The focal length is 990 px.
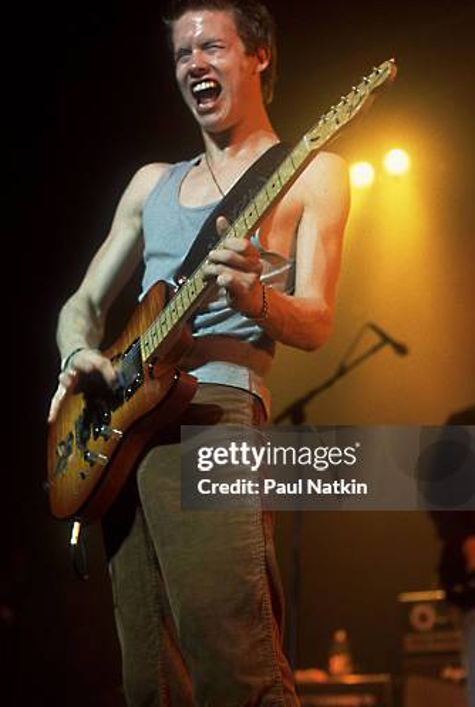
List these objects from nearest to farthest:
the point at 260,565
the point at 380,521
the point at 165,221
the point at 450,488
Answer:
the point at 260,565
the point at 165,221
the point at 450,488
the point at 380,521

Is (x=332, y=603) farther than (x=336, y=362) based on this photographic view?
Yes

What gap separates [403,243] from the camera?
3485 millimetres

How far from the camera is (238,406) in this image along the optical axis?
1.63 metres

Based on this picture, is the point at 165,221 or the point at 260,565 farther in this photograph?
the point at 165,221

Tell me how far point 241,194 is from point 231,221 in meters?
0.08

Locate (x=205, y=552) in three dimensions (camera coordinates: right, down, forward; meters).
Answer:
(-0.05, 0.30, 1.51)

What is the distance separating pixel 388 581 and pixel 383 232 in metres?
1.88

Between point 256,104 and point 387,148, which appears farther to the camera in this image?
point 387,148

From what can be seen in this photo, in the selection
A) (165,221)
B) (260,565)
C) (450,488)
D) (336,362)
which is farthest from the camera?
(336,362)

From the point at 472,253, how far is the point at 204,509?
208 centimetres

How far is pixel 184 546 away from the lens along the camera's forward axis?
1539 millimetres

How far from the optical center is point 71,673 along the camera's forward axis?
3217 millimetres

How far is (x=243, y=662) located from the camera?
4.78 ft

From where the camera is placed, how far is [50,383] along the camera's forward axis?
3749 millimetres

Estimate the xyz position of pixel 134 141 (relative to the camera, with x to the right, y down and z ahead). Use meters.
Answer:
(-0.38, -0.78, 3.65)

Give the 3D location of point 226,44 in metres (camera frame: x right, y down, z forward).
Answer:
(-0.02, -0.60, 1.91)

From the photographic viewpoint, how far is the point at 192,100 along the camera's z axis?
1917mm

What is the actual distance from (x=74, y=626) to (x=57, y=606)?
149 millimetres

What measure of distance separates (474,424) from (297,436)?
4.60 feet

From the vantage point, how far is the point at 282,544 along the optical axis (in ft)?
12.7

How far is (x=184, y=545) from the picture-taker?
1540 millimetres

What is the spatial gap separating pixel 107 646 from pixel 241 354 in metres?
1.79
